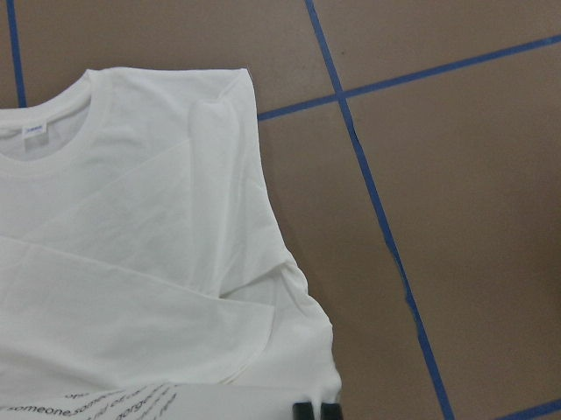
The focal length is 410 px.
From this vantage point, how far off is the spot at (540,295)? I need it in centimeters. Reply in plain English.
I'd say 44.3 centimetres.
Where along the depth axis is the shirt at (131,219), counting from the camera? I need it in centimeters. Reply in plain English.
Estimated at 47.3 centimetres.
How far does the spot at (530,161) sit from the spot at (533,258)? I need it in centimeters. Reply in plain English.
Best guess: 11.7 centimetres.
